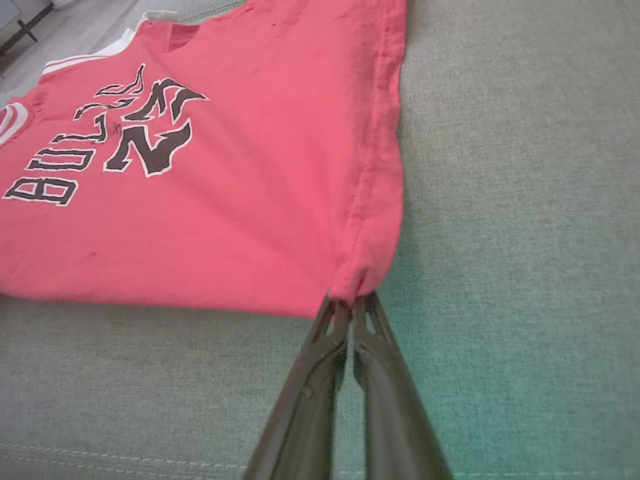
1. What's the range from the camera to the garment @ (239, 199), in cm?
Approximately 17.1 cm.
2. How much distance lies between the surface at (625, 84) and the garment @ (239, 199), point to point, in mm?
It's about 214 mm.
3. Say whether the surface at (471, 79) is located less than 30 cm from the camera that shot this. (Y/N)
Y
